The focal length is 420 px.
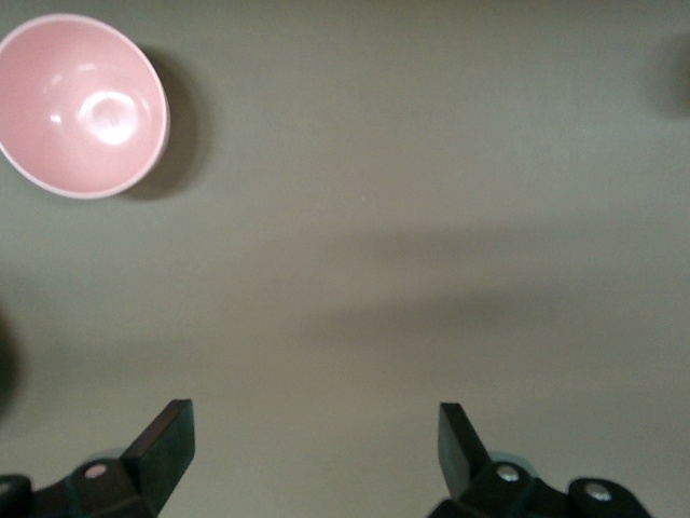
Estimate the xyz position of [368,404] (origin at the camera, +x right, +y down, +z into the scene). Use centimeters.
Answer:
(2.2, 15.2, 44.0)

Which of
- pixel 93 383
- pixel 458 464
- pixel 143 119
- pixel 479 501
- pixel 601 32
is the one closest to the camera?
pixel 479 501

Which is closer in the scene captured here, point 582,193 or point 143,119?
point 143,119

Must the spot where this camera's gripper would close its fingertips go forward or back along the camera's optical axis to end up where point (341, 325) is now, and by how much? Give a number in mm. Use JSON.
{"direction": "forward", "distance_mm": 260}

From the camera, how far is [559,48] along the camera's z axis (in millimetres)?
392

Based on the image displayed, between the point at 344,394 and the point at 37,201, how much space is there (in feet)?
1.150

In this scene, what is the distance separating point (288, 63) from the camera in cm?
37.8

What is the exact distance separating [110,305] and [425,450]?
361 mm

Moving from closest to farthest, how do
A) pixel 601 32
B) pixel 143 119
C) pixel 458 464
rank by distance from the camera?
1. pixel 458 464
2. pixel 143 119
3. pixel 601 32

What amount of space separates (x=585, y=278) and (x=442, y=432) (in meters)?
0.368

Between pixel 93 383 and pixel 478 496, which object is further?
pixel 93 383

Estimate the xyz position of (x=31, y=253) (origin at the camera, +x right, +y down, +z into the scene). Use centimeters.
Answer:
(-30.1, -0.7, 39.3)

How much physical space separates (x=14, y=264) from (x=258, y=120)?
0.887 ft

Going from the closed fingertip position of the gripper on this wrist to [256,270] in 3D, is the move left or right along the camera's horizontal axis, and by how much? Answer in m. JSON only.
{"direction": "left", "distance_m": 0.079}

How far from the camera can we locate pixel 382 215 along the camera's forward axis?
0.408 meters

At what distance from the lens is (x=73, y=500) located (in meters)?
0.097

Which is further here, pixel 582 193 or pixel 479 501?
pixel 582 193

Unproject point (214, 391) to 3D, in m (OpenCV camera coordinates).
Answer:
(-0.138, 0.135, 0.429)

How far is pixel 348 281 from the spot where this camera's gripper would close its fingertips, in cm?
25.6

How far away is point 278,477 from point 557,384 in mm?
321

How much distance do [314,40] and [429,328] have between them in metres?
0.298

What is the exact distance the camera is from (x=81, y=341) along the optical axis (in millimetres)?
411

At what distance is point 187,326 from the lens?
41.5cm

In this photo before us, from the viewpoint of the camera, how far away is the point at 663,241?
17.06 inches

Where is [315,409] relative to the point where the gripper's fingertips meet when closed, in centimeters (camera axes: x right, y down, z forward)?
(-2.3, 9.7, 27.5)

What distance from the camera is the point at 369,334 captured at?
0.427 m

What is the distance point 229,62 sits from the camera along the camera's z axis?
0.374 metres
